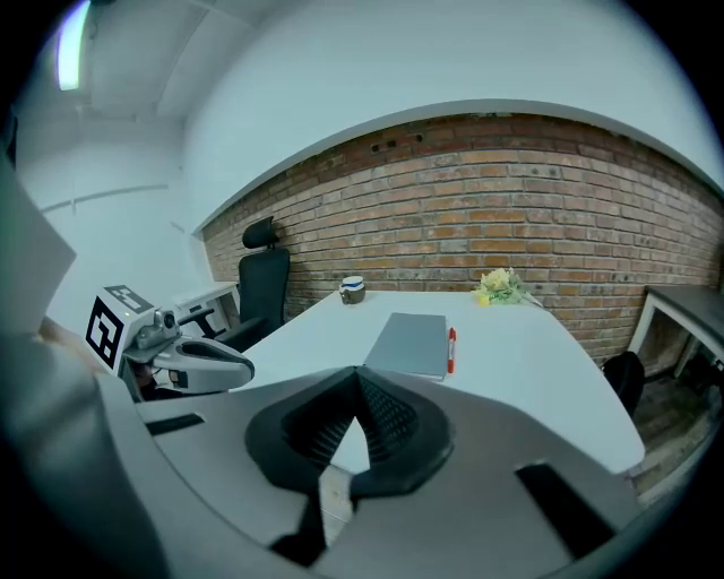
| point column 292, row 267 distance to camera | 1086 mm. |
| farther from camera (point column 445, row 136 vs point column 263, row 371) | Point column 445, row 136. |
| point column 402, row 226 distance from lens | 714 mm. |
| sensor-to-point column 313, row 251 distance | 969 mm. |
